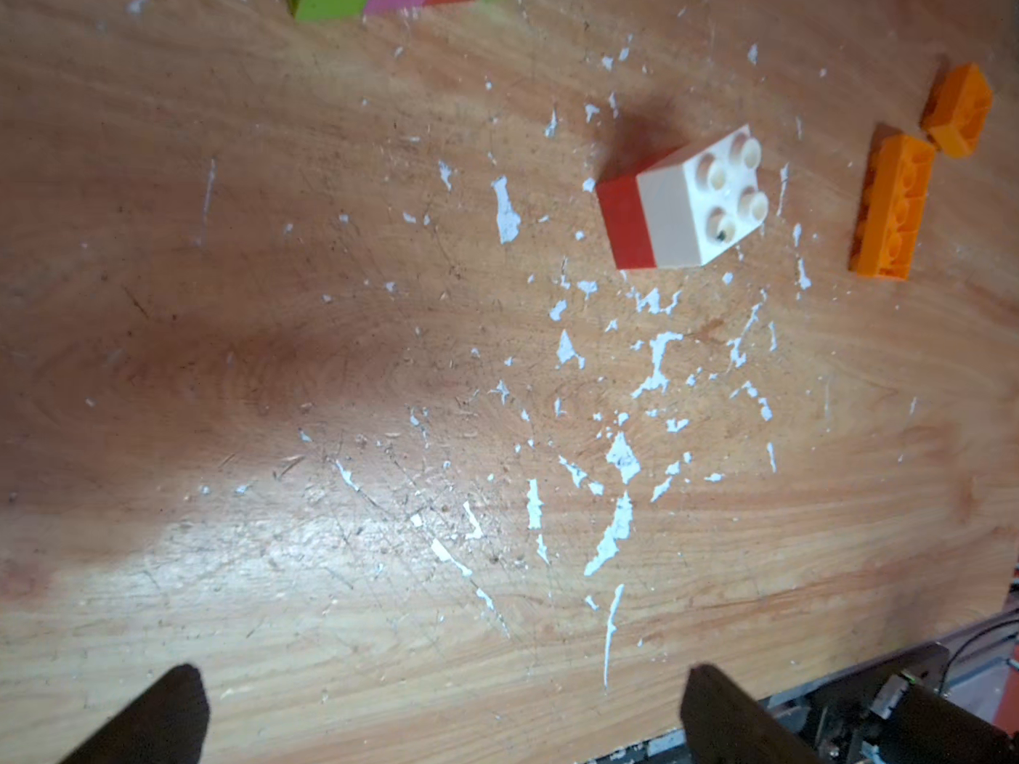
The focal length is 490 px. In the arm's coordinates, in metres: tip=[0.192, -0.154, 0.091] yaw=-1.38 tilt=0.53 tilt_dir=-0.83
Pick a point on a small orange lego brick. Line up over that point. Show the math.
Small orange lego brick: at (900, 165)
Going straight down, the gripper lands at: (336, 531)
Error right in the picture ≈ 0.285 m
Error up in the picture ≈ 0.131 m
Picture right, in the arm's axes = (cos(yaw), sin(yaw)) = (cos(-1.38), sin(-1.38)) = (0.190, -0.982)
Picture up, in the arm's axes = (-sin(yaw), cos(yaw)) = (0.982, 0.190)
Move = error right × picture right + error up × picture up = 0.285 × (0.190, -0.982) + 0.131 × (0.982, 0.190) = (0.183, -0.255) m
Goal = tip + move = (0.192, -0.154) + (0.183, -0.255) = (0.375, -0.409) m
Length of the move = √(0.183² + (-0.255)²) = 0.314 m
Lined up already (within 0.02 m)? 0.314 ≥ 0.02, so no
